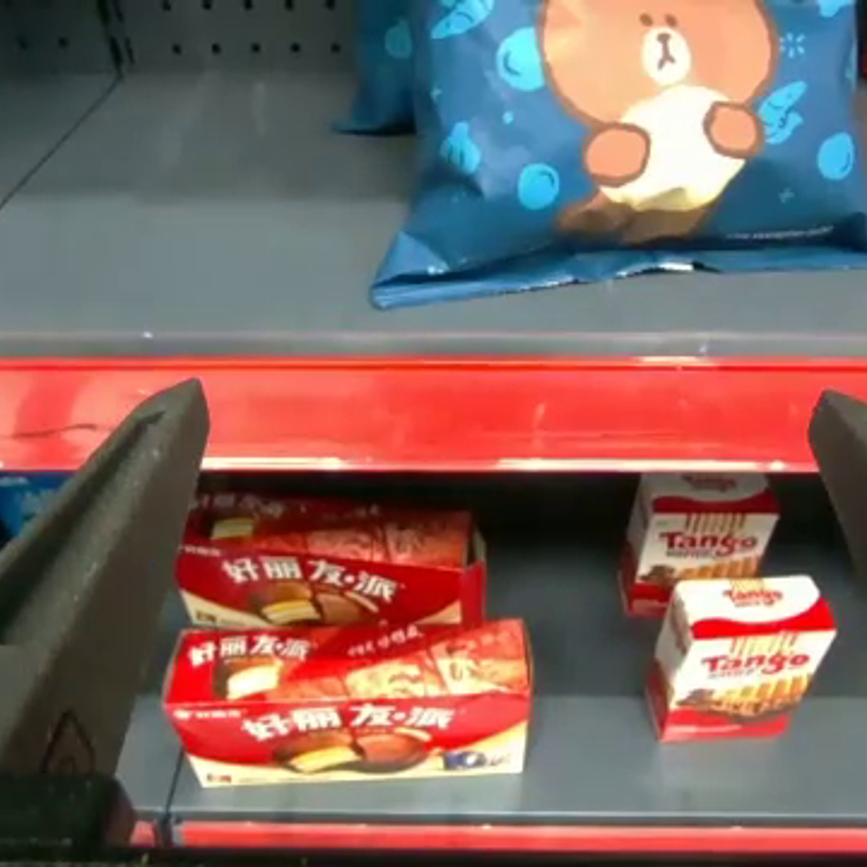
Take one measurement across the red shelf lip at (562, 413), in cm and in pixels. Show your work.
Actual size ≈ 4.0 cm
Edges: (562, 358), (562, 469)
Size in the image = 469 - 358 = 111 px
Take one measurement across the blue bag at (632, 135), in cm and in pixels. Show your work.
Actual size ≈ 15.8 cm
Edges: (420, 153), (852, 117)
Size in the image = √((852 - 420)² + (153 - 117)²) = 433 px
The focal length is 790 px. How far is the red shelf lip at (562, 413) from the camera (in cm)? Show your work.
Depth = focal length × actual size / size in the image = 790 × 4.0 / 111 = 28.5 cm
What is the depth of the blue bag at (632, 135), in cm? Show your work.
Depth = focal length × actual size / size in the image = 790 × 15.8 / 433 = 28.8 cm
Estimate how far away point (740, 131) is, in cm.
28.9
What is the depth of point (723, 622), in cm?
51.4
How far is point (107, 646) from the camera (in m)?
0.086
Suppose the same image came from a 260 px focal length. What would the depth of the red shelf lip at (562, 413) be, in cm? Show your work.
Depth = focal length × actual size / size in the image = 260 × 4.0 / 111 = 9.4 cm
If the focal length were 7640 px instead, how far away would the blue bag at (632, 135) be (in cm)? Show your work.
Depth = focal length × actual size / size in the image = 7640 × 15.8 / 433 = 278.8 cm
